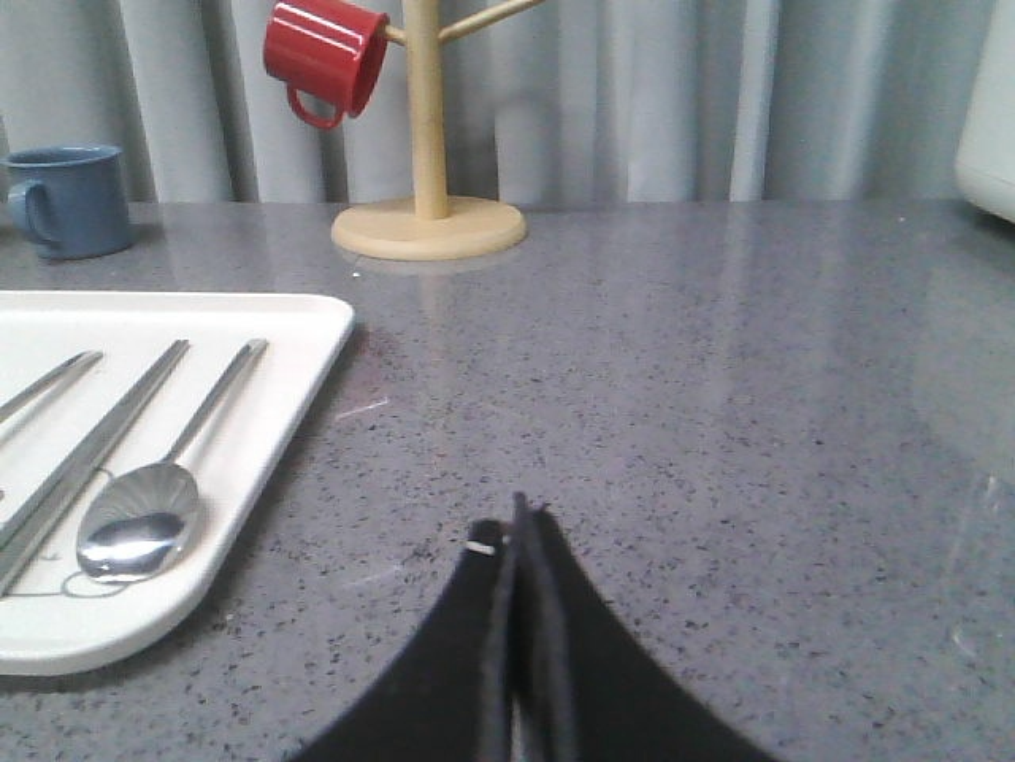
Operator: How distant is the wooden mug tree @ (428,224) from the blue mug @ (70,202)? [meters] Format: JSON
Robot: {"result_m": 0.245}
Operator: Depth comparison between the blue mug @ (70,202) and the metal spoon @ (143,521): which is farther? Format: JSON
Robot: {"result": "blue mug"}
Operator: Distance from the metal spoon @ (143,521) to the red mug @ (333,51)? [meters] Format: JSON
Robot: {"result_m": 0.387}
